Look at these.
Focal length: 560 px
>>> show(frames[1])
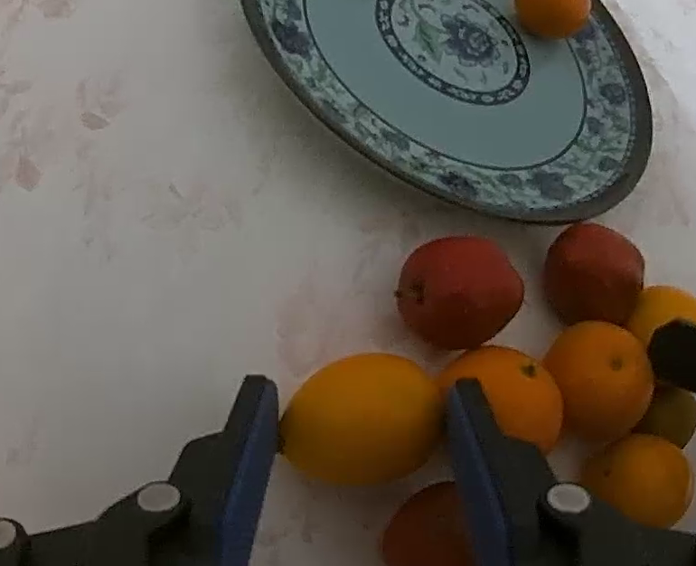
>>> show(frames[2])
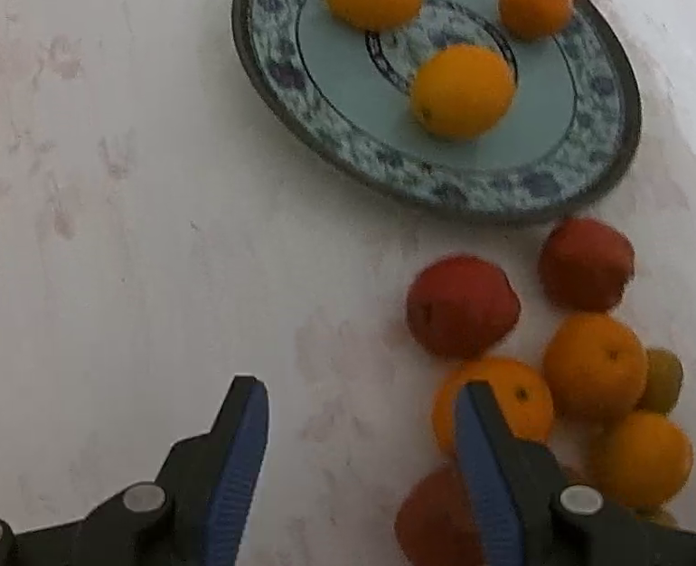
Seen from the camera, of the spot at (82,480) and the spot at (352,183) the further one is the spot at (352,183).
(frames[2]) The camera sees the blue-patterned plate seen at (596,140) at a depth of 207 millimeters.
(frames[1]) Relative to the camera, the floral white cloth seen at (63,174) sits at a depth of 140 millimeters.
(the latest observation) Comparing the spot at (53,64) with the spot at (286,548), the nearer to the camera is the spot at (286,548).
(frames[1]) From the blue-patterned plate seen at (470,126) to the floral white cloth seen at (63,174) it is 134 millimeters.
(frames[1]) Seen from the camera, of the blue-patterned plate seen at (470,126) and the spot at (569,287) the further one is the blue-patterned plate seen at (470,126).
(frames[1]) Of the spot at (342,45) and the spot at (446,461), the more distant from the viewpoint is the spot at (342,45).
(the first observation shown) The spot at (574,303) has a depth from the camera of 160 millimeters.
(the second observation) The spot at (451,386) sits 150 millimeters from the camera.
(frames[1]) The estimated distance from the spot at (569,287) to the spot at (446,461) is 64 millimeters.
